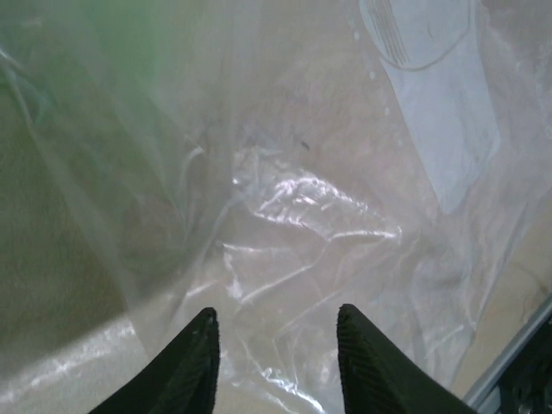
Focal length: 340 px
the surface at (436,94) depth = 0.172 metres
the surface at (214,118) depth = 0.112 metres
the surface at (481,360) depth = 0.247 metres
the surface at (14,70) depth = 0.083 metres
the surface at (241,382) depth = 0.134 metres
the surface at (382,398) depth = 0.062 metres
